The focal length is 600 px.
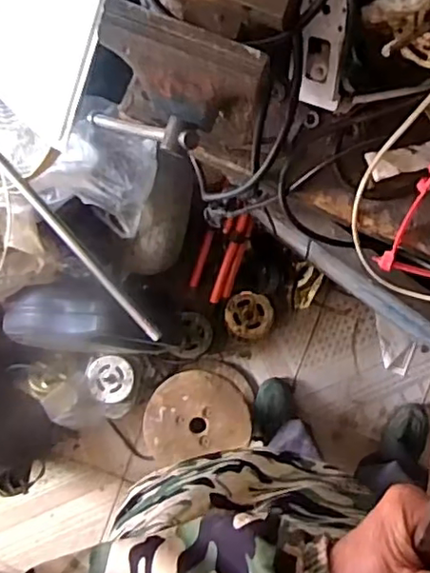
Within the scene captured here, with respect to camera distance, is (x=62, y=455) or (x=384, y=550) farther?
(x=62, y=455)

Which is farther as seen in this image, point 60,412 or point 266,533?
point 60,412

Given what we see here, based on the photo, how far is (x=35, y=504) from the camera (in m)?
1.500

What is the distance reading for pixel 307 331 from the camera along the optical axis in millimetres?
1405

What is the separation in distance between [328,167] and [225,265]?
0.617 m

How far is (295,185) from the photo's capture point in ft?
1.891

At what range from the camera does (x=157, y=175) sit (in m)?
1.004

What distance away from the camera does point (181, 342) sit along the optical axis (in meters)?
1.349

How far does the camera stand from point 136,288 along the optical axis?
1.329 m

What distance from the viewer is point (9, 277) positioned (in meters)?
1.084

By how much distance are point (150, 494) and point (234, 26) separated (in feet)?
1.868

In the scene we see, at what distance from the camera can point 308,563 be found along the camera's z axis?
1.163 ft

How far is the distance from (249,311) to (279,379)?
0.640 ft

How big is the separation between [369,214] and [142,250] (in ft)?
1.907

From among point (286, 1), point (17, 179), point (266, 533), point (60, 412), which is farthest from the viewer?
point (60, 412)

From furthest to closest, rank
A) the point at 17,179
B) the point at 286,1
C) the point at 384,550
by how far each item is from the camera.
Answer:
the point at 17,179
the point at 286,1
the point at 384,550

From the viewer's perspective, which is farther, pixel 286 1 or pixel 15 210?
pixel 15 210

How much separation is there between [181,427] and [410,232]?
2.757ft

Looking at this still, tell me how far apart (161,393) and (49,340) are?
261mm

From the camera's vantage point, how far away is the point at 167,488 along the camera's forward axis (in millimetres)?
770

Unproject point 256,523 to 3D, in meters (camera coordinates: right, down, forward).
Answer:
(0.028, 0.154, 0.383)

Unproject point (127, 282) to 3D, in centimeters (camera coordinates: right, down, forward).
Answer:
(-18.5, -0.8, 132.5)

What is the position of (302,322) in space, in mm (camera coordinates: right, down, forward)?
(210, 86, 1401)
